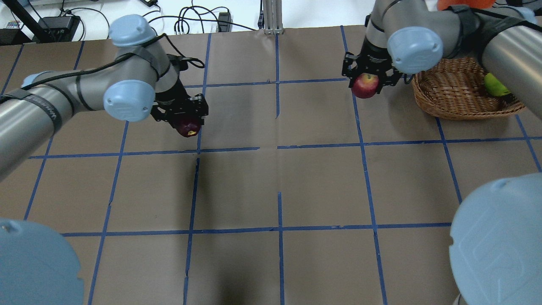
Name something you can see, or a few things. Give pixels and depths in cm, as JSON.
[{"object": "aluminium frame post", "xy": [273, 25], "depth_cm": 103.0}]
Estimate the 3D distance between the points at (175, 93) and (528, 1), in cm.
130.2
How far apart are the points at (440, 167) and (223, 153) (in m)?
0.624
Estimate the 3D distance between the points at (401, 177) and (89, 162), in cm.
92.2
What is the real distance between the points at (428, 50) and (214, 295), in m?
0.691
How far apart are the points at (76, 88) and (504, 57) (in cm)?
66.4
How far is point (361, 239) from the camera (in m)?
0.767
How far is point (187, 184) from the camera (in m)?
0.852
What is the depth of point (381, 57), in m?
0.638
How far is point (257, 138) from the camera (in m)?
0.904
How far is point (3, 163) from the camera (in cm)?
37.4
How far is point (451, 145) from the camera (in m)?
0.861
